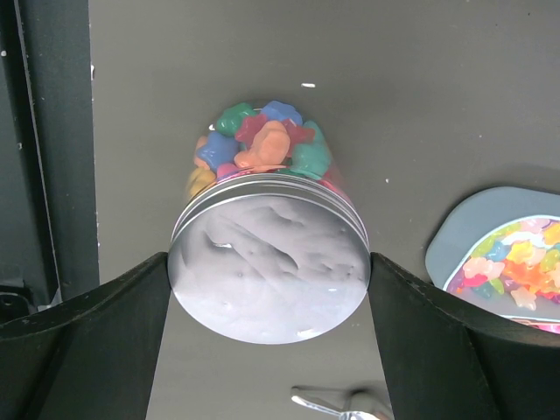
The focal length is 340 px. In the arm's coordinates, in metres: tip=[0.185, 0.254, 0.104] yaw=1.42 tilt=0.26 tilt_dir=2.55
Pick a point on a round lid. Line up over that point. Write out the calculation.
Round lid: at (269, 269)
Going straight down, the gripper lands at: (271, 259)
Error right in the image ≈ -0.002 m
Error up in the image ≈ 0.008 m, after correcting for the viewing angle (in raw pixels, the point is below the landing spot)
Image right, in the arm's axes = (cos(yaw), sin(yaw)) = (cos(1.42), sin(1.42)) = (0.150, 0.989)
Image up, in the arm's axes = (-sin(yaw), cos(yaw)) = (-0.989, 0.150)
Move = error right * image right + error up * image up = -0.002 * (0.150, 0.989) + 0.008 * (-0.989, 0.150) = (-0.008, -0.001) m
Target = tip + move = (0.185, 0.254) + (-0.008, -0.001) = (0.177, 0.253) m
Length of the move = sqrt((-0.008)^2 + (-0.001)^2) = 0.008 m
Already lined up (within 0.02 m)? 0.008 < 0.02, so yes
